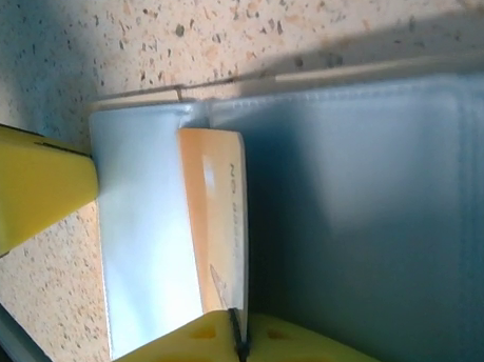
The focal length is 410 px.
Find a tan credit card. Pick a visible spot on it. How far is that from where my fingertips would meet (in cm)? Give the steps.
Where the fingertips would meet: pixel (244, 335), depth ≈ 9.3 cm
Tan credit card: pixel (212, 154), depth ≈ 9.9 cm
Ahead = object depth − fingertip depth = 9.9 − 9.3 = 0.6 cm
Right of the fingertips ≈ -0.8 cm
Down from the fingertips ≈ -4.1 cm
Straight-line distance = √(ahead² + right² + down²) = √(0.6² + (-0.8)² + (-4.1)²) = 4.2 cm
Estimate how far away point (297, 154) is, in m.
0.09
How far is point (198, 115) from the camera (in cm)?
11.3
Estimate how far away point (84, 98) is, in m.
0.16
